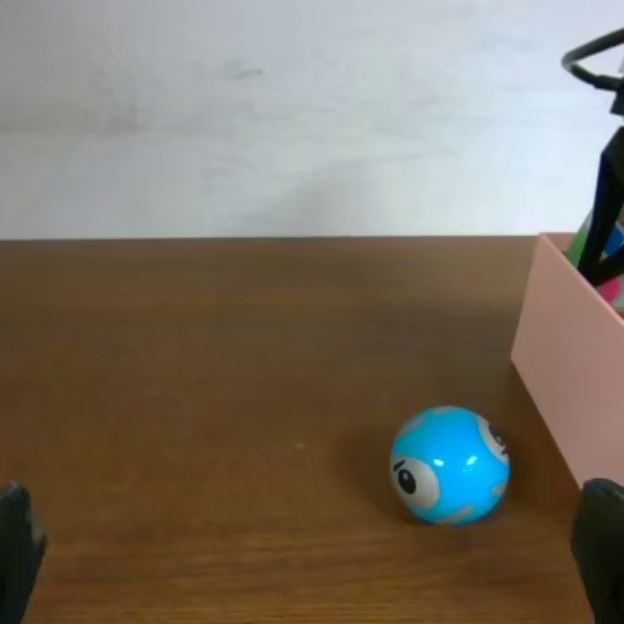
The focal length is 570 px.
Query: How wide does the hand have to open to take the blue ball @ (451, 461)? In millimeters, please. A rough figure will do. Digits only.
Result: 56
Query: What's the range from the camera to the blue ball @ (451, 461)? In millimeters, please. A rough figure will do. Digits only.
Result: 265
